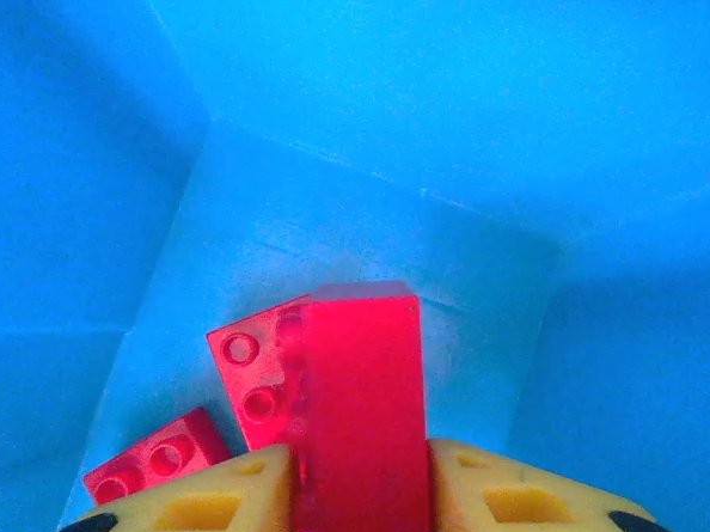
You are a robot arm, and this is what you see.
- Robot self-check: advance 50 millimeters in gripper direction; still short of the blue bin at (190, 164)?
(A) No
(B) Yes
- (B)
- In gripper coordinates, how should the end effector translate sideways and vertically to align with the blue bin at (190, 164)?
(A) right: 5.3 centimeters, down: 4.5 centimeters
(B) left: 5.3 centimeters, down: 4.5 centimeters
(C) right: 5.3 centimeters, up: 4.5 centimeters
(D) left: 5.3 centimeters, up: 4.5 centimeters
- (D)
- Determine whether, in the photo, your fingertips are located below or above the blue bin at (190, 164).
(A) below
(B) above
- (A)
